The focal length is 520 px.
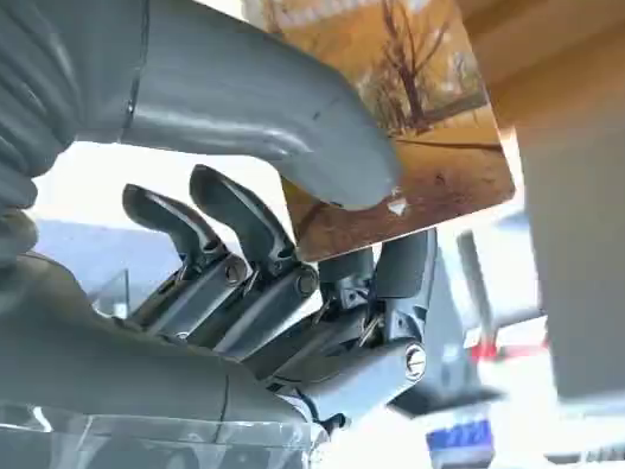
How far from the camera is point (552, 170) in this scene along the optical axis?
325mm

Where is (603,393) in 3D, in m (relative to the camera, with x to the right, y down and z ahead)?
(0.167, 0.092, 0.271)

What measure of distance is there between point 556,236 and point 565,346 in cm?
7.0

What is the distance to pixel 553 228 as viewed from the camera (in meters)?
0.316

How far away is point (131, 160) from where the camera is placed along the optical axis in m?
0.442

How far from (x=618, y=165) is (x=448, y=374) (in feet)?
4.138

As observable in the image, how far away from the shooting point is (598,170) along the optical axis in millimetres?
302

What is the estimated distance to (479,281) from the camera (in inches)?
83.05

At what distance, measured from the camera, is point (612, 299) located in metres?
0.279

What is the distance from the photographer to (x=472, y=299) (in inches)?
82.54

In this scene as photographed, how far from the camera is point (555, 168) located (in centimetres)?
32.3

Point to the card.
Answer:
[407,99]

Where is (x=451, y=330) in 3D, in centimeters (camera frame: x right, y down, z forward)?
(43.6, 30.1, 155.7)

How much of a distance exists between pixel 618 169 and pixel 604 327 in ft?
0.321
